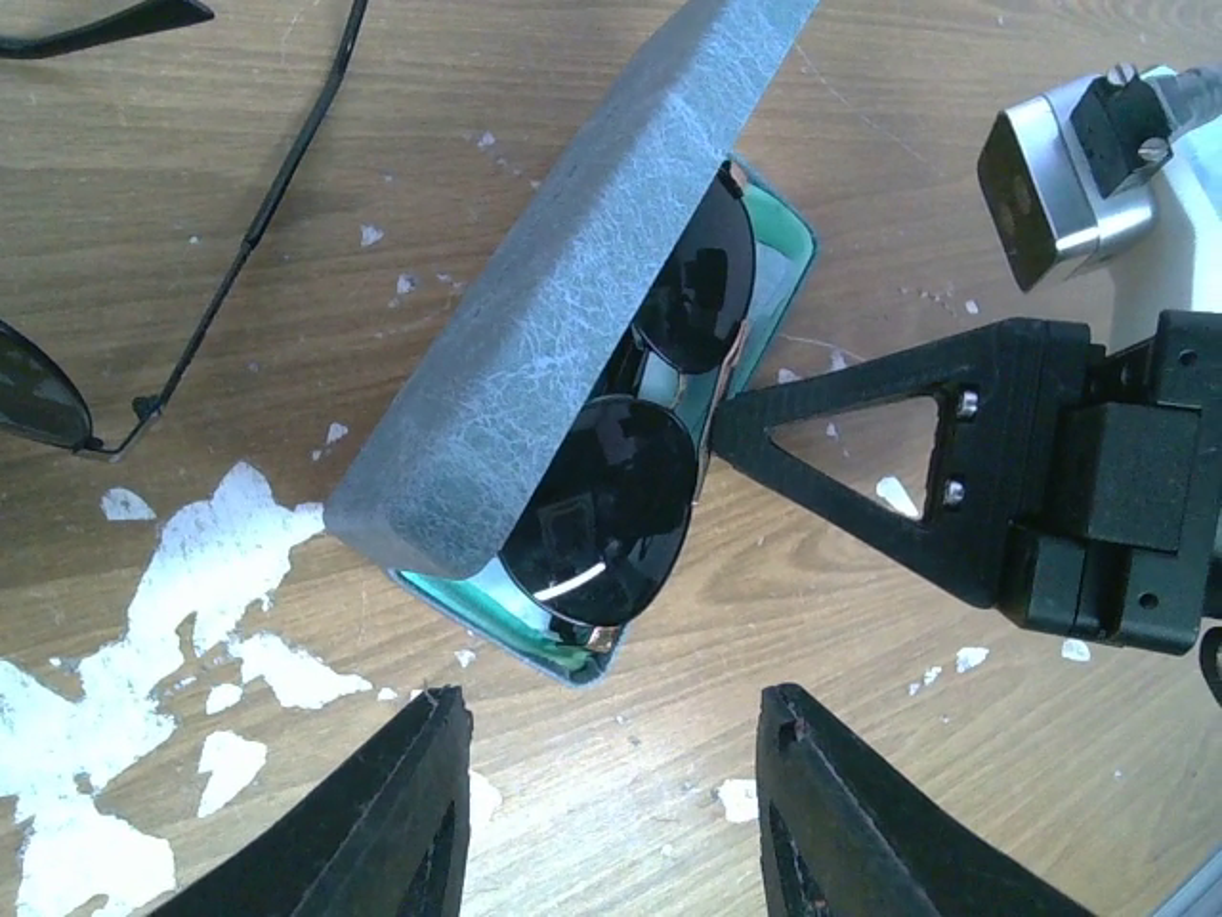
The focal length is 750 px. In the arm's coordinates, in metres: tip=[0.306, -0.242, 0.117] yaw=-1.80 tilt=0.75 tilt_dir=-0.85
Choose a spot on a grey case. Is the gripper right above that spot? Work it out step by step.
Grey case: pixel (430, 497)
Where the gripper would land: (412, 658)
Offset right in the picture ≈ -0.018 m (measured parallel to the ground, though from here the point appears right of the landing spot)
Offset up in the picture ≈ 0.032 m
Picture right, in the arm's axes = (cos(yaw), sin(yaw)) = (cos(-1.80), sin(-1.80)) = (-0.227, -0.974)
Picture up, in the arm's axes = (-sin(yaw), cos(yaw)) = (0.974, -0.227)
Move = offset right × picture right + offset up × picture up = -0.018 × (-0.227, -0.974) + 0.032 × (0.974, -0.227) = (0.035, 0.010) m
Goal = tip + move = (0.306, -0.242) + (0.035, 0.010) = (0.341, -0.232) m
Length of the move = √(0.035² + 0.010²) = 0.036 m
Lined up (within 0.02 m)? 0.036 ≥ 0.02, so no
